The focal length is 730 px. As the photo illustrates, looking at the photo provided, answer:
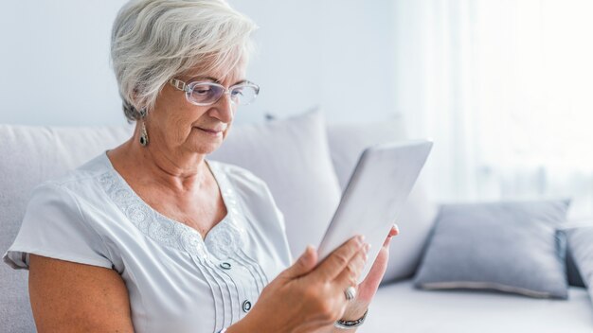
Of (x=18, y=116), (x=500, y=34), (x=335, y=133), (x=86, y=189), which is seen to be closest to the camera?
(x=86, y=189)

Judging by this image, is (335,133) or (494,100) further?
(494,100)

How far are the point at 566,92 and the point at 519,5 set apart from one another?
0.37 metres

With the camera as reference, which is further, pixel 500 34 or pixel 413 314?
pixel 500 34

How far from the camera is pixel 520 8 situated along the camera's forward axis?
2.76 metres

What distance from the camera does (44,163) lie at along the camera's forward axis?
4.96 feet

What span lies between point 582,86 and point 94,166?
194cm

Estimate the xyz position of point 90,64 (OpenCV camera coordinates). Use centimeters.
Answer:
(-53, -26, 188)

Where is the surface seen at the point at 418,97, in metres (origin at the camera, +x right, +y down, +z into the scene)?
(0.50, -0.28, 3.02)

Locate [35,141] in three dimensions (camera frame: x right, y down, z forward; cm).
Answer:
(-55, -5, 153)

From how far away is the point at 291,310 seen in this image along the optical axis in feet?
3.39

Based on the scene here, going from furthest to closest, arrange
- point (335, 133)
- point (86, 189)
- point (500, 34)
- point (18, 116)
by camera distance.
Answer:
point (500, 34), point (335, 133), point (18, 116), point (86, 189)

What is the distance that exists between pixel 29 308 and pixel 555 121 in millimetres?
2015

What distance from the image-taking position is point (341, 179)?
7.57 ft

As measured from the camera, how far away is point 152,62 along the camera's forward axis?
1349 millimetres

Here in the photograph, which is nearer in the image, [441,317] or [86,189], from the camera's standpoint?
[86,189]

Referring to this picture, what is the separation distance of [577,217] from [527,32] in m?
0.71

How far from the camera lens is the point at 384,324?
1.80 metres

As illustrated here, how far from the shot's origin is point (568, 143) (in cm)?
271

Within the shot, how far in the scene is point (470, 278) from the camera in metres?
2.10

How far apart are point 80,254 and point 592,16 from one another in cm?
211

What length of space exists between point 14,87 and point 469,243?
1.32 m

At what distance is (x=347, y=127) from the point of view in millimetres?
2412
